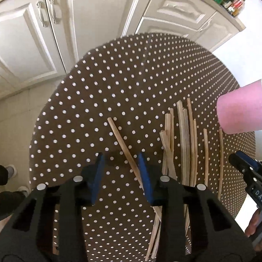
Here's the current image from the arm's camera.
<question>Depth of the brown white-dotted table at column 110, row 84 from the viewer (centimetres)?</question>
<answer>13.9 centimetres</answer>
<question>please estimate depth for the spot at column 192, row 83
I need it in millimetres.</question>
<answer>180 millimetres</answer>
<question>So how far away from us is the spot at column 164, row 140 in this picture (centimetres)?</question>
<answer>14.4 centimetres</answer>
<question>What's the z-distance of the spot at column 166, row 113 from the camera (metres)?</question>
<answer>0.156 metres</answer>
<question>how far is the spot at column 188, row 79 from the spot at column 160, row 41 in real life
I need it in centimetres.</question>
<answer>8.4 centimetres</answer>
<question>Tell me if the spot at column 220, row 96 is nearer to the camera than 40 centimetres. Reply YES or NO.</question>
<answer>YES</answer>
